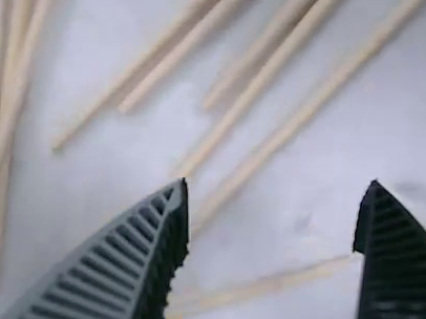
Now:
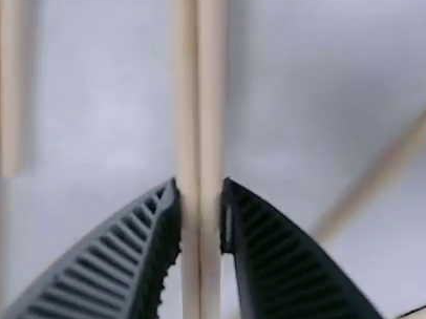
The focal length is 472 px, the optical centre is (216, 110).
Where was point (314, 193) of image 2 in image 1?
[333, 60]
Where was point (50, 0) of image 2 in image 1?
out of view
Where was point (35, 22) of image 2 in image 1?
out of view
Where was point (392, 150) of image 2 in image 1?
[409, 18]
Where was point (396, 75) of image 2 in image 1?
out of view
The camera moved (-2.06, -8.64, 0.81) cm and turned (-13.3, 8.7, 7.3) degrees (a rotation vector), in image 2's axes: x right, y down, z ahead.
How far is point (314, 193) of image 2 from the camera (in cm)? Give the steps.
Same point in image 1: (333, 60)
Lens distortion: small
With the camera's turn undone = (333, 60) rotated by (13.3, -8.7, -7.3) degrees = (249, -64)
Shift in y = -64 − 193 = -257 px
Pixels from centre = -64 − 110 = -174 px
Depth = (focal length × move down − pixels from centre × move ahead) / shift = (472 × (-8.64) − (-174) × 0.81) / (-257) = (-4078.08 − (-140.94)) / (-257) = -3937.14 / (-257) = 15.3 cm
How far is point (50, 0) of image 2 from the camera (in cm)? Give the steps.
Same point in image 1: out of view, so can't triangulate
Estimated depth ≈ 10.7 cm
